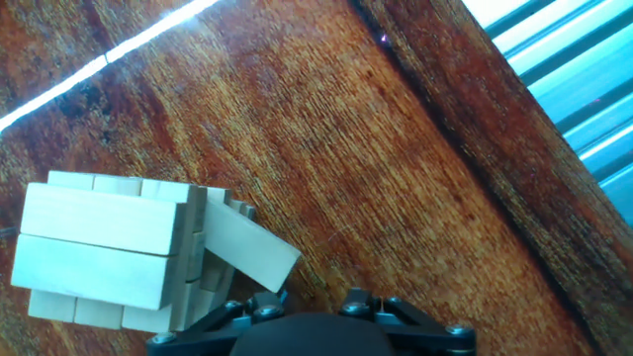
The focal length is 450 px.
I'm trying to tell which is farther from the camera, the slanted block at pixel [247, 245] or pixel [371, 91]. Use a full sentence.
When the slanted block at pixel [247, 245] and pixel [371, 91] are compared by camera distance, the farther is pixel [371, 91].
What is the distance between the camera and pixel [188, 297] in cm? Use a full sentence.
From the lens, pixel [188, 297] is about 23.6 centimeters away.
What distance separates pixel [3, 87] from the camera in cm? Use a full sentence.
From the lens, pixel [3, 87] is about 33.6 centimeters away.
I'd like the distance from the camera to pixel [122, 80]. I need it in cm. Use a full sentence.
Pixel [122, 80] has a depth from the camera of 32.8 centimeters.
How far off is pixel [425, 212] from whoever took this picture in cm? Use a full sentence.
From the lens, pixel [425, 212] is about 30.2 centimeters away.
At what distance from the camera does pixel [407, 23] appear in cm? Use a full sentence.
The estimated depth of pixel [407, 23] from the camera is 31.2 centimeters.
How far from the camera would you say pixel [573, 274] is in cm? Use a full sentence.
As far as I can tell, pixel [573, 274] is 29.1 centimeters from the camera.
Quick check: how far is the slanted block at pixel [247, 245] from pixel [3, 87] in cm? Use a full sentence.
The straight-line distance between the slanted block at pixel [247, 245] and pixel [3, 87] is 23.7 centimeters.
